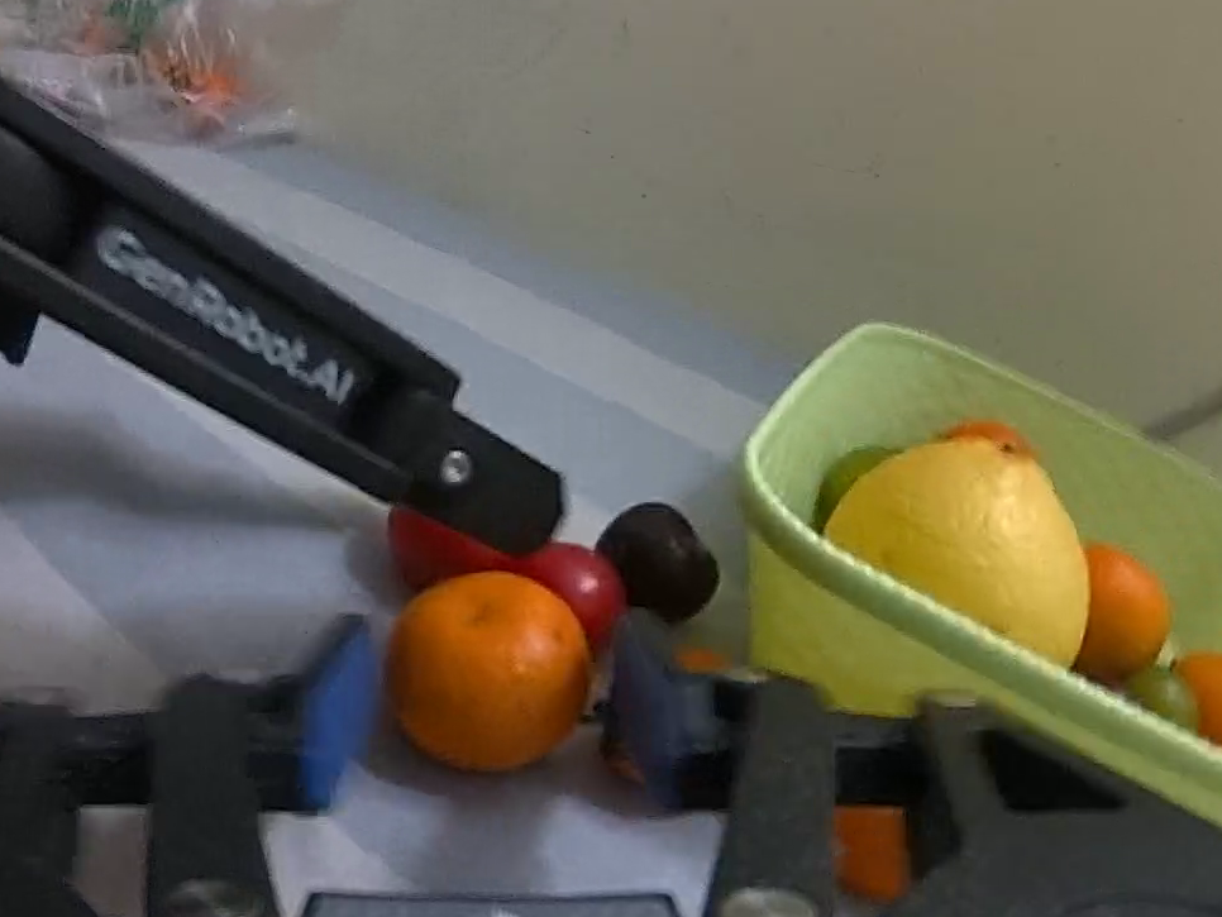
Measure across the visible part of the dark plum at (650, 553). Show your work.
Real size ≈ 2.9 cm
Edges: (621, 514), (697, 614)
Apparent size = √((697 − 621)² + (614 − 514)²) = 126 px
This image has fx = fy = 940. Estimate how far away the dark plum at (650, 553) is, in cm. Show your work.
Distance from the camera = focal length × real size ÷ apparent size = 940 × 2.9 ÷ 126 = 21.6 cm
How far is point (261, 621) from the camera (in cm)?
19.8
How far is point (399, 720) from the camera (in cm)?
17.1
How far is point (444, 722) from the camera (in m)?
0.161
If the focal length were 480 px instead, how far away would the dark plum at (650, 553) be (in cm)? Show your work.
Distance from the camera = focal length × real size ÷ apparent size = 480 × 2.9 ÷ 126 = 11.0 cm
